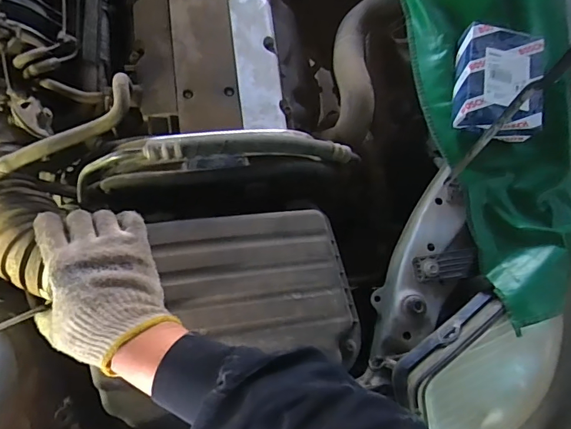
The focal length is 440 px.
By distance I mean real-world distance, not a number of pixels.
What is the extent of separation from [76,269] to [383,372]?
34.8 centimetres

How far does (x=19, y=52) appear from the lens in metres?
0.527

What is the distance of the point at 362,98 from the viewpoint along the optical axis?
588 millimetres

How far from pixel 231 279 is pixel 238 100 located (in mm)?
233

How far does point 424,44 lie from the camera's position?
622mm

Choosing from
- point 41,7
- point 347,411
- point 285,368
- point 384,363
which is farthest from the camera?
point 41,7

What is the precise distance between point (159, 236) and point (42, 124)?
219 millimetres

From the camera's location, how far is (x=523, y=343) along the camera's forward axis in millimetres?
545

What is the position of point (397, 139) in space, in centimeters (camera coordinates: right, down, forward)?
(18.0, -12.1, 71.4)

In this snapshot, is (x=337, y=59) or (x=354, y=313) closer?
(x=354, y=313)

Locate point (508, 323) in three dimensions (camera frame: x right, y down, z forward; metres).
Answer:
(0.255, 0.124, 0.508)

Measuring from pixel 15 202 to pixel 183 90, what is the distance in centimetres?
23.2

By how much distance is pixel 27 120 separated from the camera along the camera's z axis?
1.699ft

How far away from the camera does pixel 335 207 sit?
66.4 centimetres

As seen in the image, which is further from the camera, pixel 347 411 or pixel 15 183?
pixel 15 183

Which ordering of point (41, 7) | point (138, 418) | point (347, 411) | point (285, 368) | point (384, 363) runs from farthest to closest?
1. point (41, 7)
2. point (384, 363)
3. point (138, 418)
4. point (285, 368)
5. point (347, 411)

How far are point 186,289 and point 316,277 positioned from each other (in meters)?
0.143

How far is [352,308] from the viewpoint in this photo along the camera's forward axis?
51.9 centimetres

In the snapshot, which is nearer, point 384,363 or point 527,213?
point 384,363

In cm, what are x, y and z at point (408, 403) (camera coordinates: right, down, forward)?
(12.9, 19.8, 46.6)

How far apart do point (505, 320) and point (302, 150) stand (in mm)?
305

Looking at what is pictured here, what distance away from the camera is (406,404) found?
0.466 m

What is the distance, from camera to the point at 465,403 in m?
0.505
